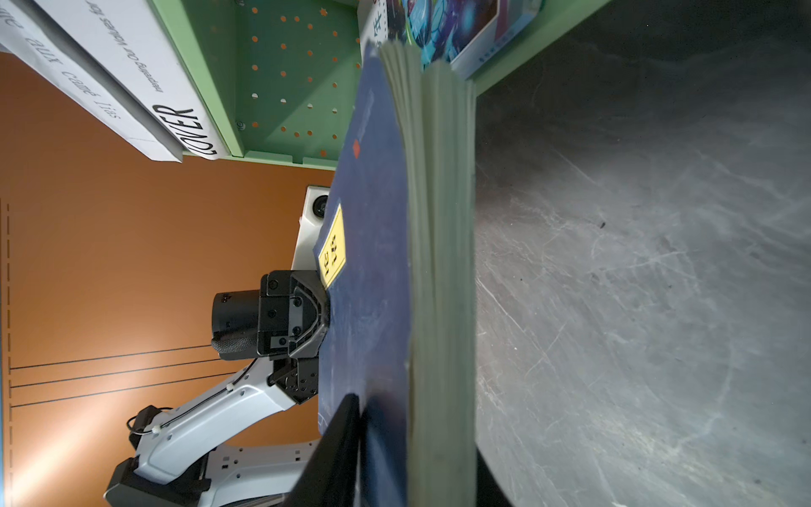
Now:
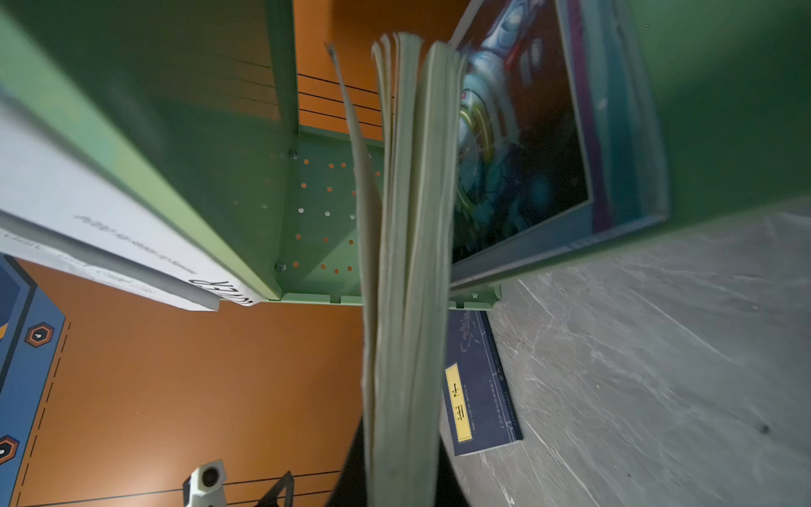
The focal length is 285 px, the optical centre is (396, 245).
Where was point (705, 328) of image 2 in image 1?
[585, 162]
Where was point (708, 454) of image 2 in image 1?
[569, 250]
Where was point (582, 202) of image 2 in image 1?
[492, 17]
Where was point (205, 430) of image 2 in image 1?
[183, 305]
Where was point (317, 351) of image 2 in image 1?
[284, 237]
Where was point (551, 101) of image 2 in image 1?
out of view
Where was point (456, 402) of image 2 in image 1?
hidden
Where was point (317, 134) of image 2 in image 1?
out of view
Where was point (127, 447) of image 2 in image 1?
[108, 319]
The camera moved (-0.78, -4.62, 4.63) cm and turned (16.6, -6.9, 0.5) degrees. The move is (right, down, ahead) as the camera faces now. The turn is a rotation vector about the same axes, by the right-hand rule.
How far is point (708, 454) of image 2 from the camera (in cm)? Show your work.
In image 1: (569, 250)
Lens distortion: small, but non-square pixels can throw off triangulation
Depth by eye ≈ 16.8 cm
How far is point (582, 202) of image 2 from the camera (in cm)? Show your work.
In image 1: (492, 17)
Lens distortion: small, but non-square pixels can throw off triangulation
Depth by eye ≈ 11.1 cm
